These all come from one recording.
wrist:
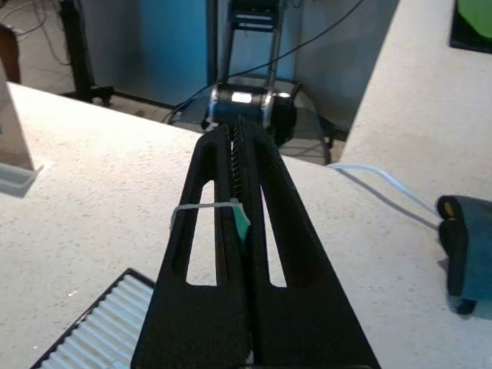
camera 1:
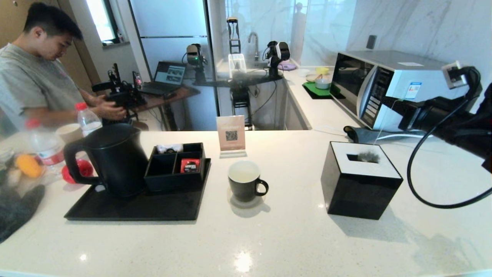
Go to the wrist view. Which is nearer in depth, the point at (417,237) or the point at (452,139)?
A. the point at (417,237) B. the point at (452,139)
A
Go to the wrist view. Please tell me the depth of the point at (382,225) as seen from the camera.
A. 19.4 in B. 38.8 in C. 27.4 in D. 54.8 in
A
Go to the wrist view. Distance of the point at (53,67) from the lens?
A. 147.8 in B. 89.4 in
B
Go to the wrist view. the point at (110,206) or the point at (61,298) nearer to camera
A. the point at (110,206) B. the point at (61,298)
B
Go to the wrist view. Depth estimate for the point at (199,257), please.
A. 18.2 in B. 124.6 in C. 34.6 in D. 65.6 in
A
